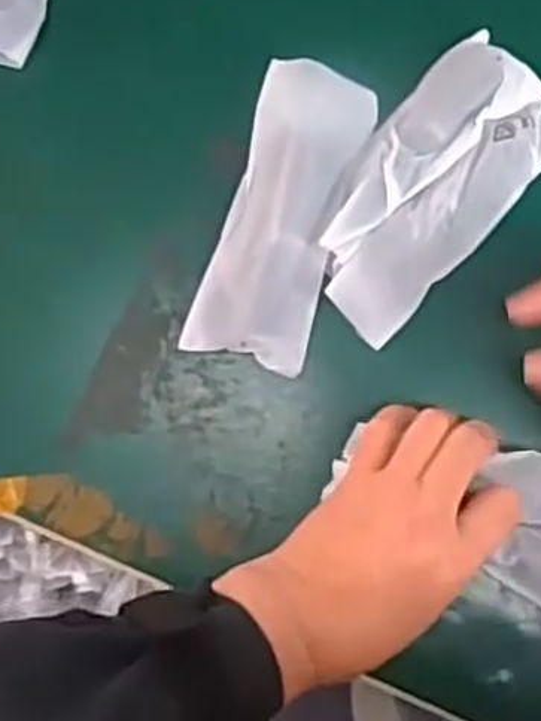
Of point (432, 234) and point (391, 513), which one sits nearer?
point (391, 513)

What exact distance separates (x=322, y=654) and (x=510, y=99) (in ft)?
0.921

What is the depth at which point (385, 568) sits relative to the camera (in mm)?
427

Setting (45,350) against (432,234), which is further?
(45,350)

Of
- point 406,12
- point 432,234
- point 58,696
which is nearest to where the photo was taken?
point 58,696

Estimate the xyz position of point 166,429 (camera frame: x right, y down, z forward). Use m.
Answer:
(-0.052, 0.034, 0.519)

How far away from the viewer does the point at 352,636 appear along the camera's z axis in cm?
42.9

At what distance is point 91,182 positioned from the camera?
61.6cm

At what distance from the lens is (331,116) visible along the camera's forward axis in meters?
0.506

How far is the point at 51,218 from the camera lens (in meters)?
0.612

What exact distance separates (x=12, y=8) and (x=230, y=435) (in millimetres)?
252

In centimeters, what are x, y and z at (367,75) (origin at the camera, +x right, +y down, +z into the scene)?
(6.1, -18.1, 61.7)

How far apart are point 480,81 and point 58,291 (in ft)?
0.925

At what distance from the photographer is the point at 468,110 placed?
498 millimetres

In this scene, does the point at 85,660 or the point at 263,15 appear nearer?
the point at 85,660

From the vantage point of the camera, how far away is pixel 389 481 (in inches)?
17.86

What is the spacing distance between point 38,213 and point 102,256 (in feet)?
0.151

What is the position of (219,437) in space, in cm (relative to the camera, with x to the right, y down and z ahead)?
(-2.5, 3.8, 52.0)

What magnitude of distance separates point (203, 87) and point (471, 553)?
13.11 inches

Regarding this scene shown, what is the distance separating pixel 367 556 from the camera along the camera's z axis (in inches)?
16.96

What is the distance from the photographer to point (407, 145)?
0.498 m

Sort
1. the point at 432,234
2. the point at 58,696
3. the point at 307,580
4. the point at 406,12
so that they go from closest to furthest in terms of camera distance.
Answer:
the point at 58,696 → the point at 307,580 → the point at 432,234 → the point at 406,12

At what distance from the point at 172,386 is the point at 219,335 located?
0.038m
